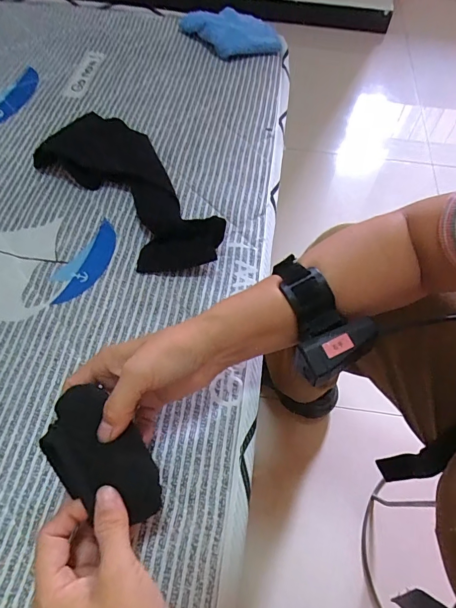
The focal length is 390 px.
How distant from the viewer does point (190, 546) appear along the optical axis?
30.3 centimetres

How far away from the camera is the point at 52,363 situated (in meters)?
0.373

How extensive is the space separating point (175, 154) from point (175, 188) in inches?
2.56

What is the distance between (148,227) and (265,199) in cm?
14.8

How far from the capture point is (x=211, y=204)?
477 mm

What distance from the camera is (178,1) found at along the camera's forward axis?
190.2cm

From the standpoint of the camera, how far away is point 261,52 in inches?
26.32

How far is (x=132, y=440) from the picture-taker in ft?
0.919

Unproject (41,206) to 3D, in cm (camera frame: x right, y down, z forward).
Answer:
(-22.3, -11.6, 47.0)

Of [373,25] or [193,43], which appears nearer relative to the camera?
[193,43]

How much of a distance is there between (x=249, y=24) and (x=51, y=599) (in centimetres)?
78.4

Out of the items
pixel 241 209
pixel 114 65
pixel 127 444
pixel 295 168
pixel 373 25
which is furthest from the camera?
pixel 373 25

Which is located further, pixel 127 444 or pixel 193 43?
pixel 193 43

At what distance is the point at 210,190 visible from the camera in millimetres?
486

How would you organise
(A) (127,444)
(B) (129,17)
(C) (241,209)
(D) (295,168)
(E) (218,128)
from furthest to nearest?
(D) (295,168), (B) (129,17), (E) (218,128), (C) (241,209), (A) (127,444)

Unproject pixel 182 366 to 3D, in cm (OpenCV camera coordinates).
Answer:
(-3.3, 4.5, 28.5)

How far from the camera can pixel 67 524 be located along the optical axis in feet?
0.821

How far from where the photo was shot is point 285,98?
23.83 inches

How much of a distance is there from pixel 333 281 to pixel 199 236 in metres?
0.160

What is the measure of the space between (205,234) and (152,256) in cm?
6.5

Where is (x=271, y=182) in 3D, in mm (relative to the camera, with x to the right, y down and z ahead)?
(56, -157, 504)

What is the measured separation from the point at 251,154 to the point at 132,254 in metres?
0.218

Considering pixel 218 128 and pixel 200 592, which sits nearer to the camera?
pixel 200 592
